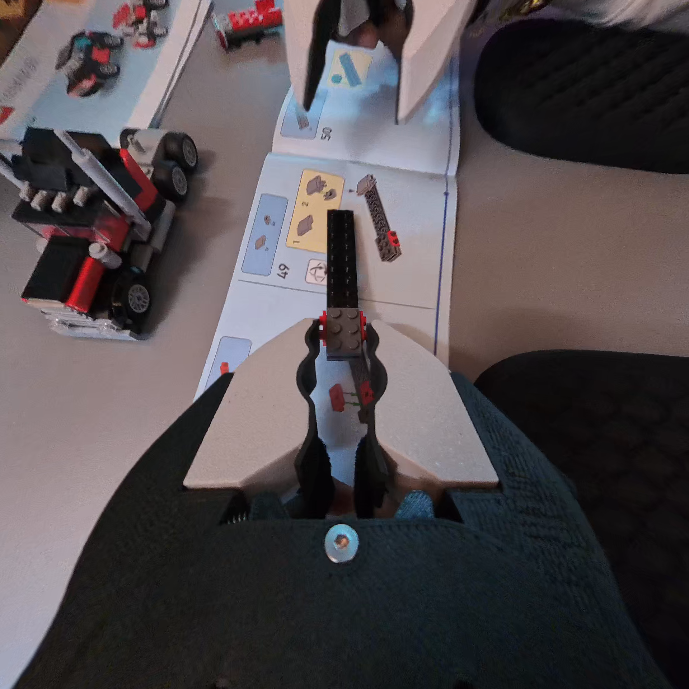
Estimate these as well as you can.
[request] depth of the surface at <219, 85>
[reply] Approx. 0.220 m.
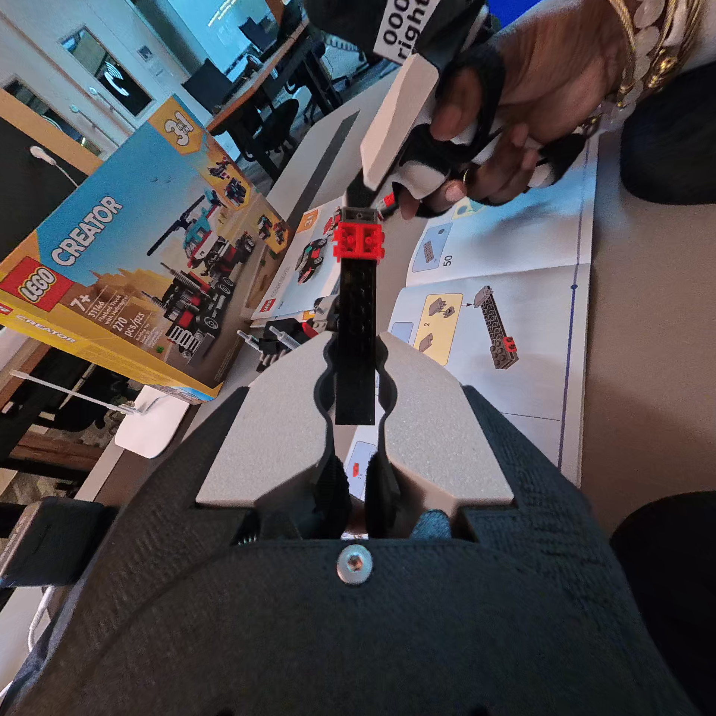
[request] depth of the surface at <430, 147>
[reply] Approx. 0.159 m.
